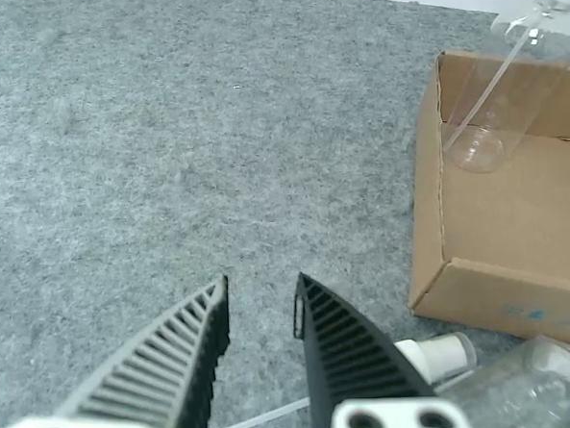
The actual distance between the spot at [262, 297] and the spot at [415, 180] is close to 0.139 metres.
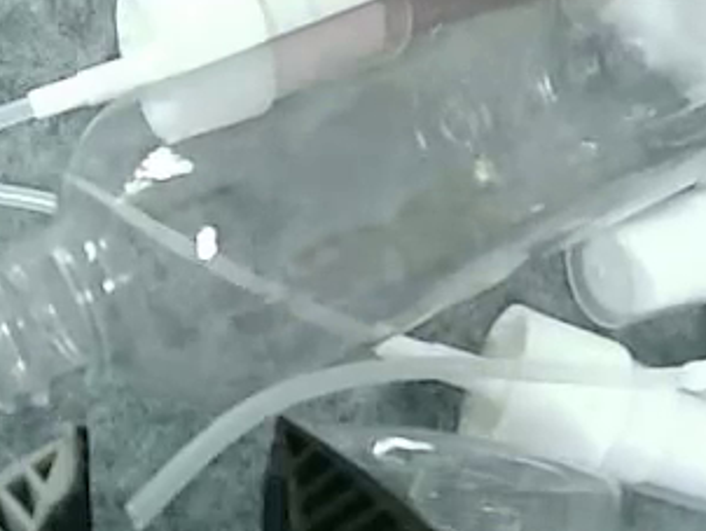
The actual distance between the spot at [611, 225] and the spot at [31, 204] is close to 0.094 metres.
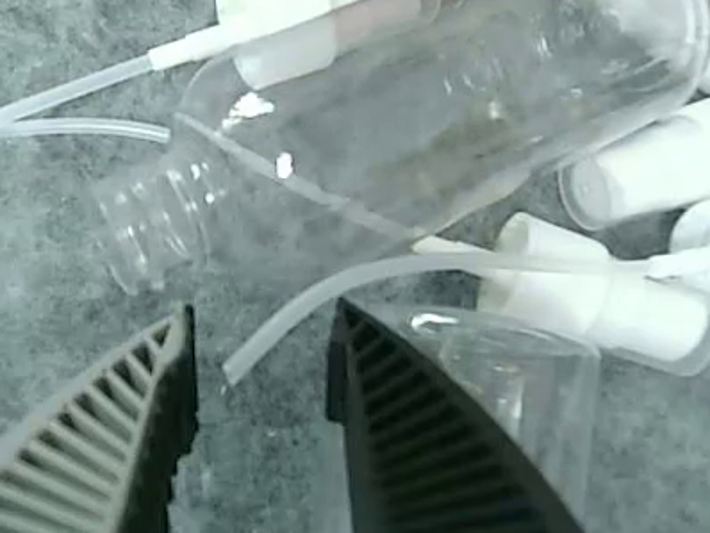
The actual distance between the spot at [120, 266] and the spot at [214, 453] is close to 0.042 metres.
